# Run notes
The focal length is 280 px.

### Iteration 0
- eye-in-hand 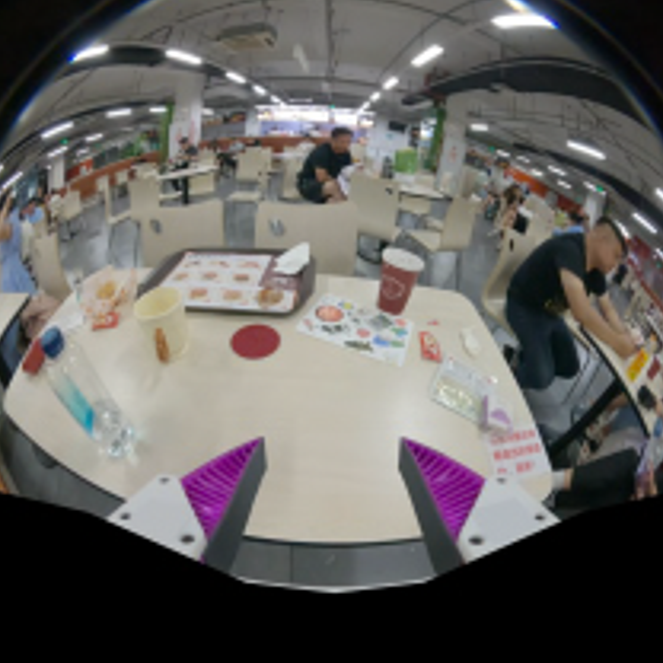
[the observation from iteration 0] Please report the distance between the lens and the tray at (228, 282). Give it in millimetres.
about 617 mm

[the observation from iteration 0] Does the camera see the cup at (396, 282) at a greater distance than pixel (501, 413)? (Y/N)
Y


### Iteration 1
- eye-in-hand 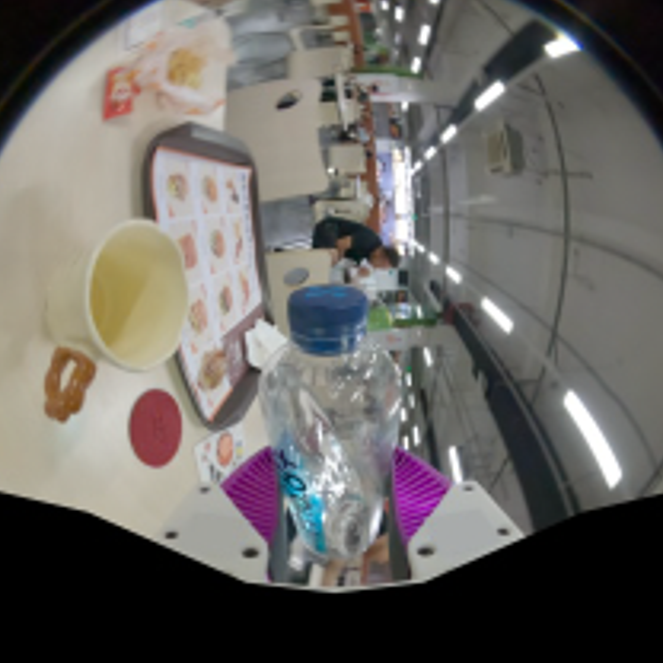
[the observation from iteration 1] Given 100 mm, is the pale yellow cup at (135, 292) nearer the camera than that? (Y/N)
N

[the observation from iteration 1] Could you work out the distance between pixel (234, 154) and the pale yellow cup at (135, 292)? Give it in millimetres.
about 318 mm

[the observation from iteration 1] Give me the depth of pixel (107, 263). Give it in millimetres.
about 146 mm

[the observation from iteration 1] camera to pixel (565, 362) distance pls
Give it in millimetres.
about 2475 mm

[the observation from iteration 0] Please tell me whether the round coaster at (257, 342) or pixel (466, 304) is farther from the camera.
pixel (466, 304)

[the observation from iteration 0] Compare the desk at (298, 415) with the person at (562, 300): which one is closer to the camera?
the desk

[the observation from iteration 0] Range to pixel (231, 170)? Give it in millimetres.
about 5256 mm

